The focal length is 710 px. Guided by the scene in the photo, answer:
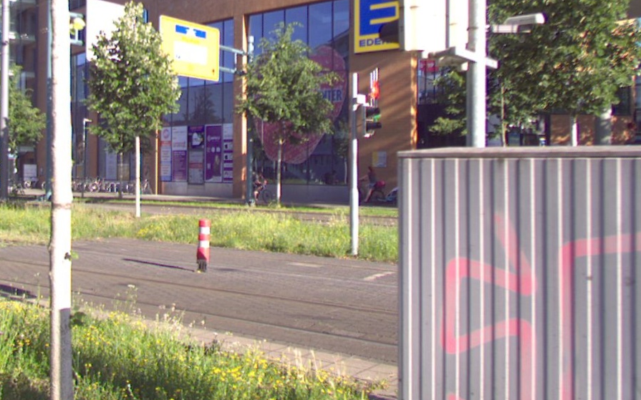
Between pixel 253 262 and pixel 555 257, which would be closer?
pixel 253 262

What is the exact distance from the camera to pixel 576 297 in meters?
10.3

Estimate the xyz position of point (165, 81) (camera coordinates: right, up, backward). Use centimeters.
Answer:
(-429, 321, -1942)

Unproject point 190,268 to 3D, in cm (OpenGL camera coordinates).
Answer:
(-213, -111, -1163)

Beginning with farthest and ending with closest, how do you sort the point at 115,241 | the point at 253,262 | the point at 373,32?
the point at 373,32 > the point at 115,241 > the point at 253,262

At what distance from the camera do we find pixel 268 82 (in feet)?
95.6

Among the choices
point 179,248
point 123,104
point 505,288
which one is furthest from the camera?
point 123,104

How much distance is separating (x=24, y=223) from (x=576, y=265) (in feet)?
44.3

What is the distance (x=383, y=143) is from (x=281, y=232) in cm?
2216

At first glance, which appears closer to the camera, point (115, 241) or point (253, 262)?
point (253, 262)

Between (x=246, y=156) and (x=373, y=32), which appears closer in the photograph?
(x=373, y=32)

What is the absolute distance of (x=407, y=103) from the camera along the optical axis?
117 ft

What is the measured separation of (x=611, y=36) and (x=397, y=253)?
5627mm

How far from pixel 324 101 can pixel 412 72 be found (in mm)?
6663

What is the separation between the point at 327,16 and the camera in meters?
38.1

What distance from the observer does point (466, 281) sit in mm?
11358

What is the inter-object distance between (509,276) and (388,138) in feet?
80.1

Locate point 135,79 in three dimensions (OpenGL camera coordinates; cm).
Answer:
(-520, 331, -1962)

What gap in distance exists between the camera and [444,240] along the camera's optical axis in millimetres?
15801

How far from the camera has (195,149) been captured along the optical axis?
143 feet

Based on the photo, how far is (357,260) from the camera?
13773 mm

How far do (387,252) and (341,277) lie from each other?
2800 millimetres

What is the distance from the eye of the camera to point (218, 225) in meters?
18.1
